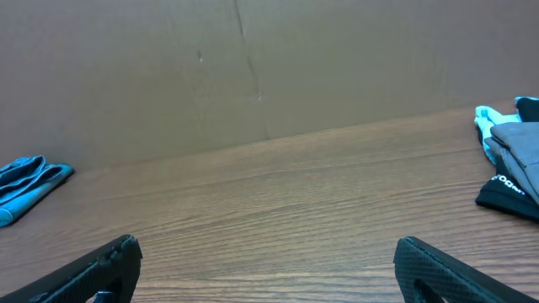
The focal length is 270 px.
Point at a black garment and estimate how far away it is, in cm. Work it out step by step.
Location: (502, 197)
Edges: (506, 212), (515, 182)
Apparent span = √((515 - 506)² + (212 - 182)²) = 31 px
True span ≈ 3.5 cm
Distance from the camera = focal length × true span / apparent span = 270 × 3.5 / 31 = 30.5 cm
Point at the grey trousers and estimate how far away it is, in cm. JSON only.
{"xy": [514, 142], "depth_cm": 32.7}
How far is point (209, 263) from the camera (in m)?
0.345
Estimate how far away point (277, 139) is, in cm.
63.6
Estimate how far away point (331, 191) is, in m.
0.417
